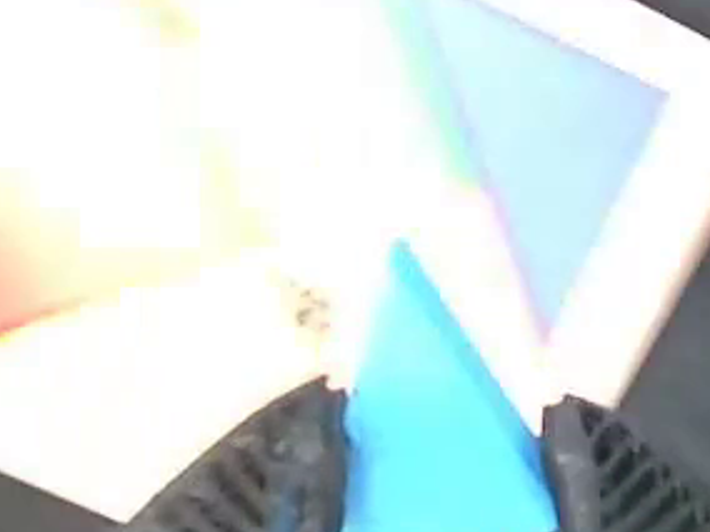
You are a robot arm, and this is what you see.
Out of pixel 3,231 and pixel 683,503, closest to the camera is pixel 683,503.
Out of pixel 71,410 and pixel 658,101, closest to the camera is pixel 658,101.
Pixel 118,103 lies at roughly 0.194 m from the camera.
Relative to the camera, pixel 8,91 sits at a depth of 0.197 m.
Pixel 676,300 is at a depth of 0.191 m.
